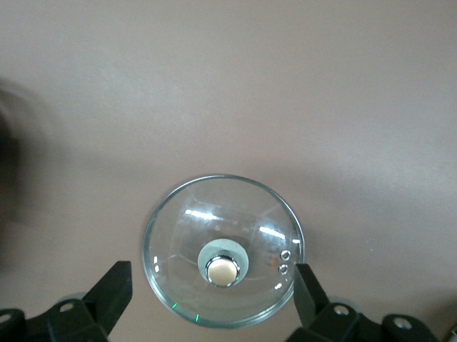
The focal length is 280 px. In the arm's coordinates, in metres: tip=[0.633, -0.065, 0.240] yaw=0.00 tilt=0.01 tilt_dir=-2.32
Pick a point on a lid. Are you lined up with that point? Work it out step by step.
Lid: at (215, 214)
Going straight down, the gripper lands at: (225, 200)
Gap right in the image: about -0.016 m
Gap up in the image: about -0.022 m
Image right, in the arm's axes = (cos(yaw), sin(yaw)) = (cos(0.00), sin(0.00)) = (1.000, 0.000)
Image up, in the arm's axes = (-sin(yaw), cos(yaw)) = (0.000, 1.000)
Move = gap right * image right + gap up * image up = -0.016 * (1.000, 0.000) + (-0.022) * (0.000, 1.000) = (-0.016, -0.022) m
Goal = tip + move = (0.633, -0.065) + (-0.016, -0.022) = (0.617, -0.087) m
Distance to move = sqrt((-0.016)^2 + (-0.022)^2) = 0.027 m
Lined up (within 0.02 m)? 0.027 >= 0.02, so no
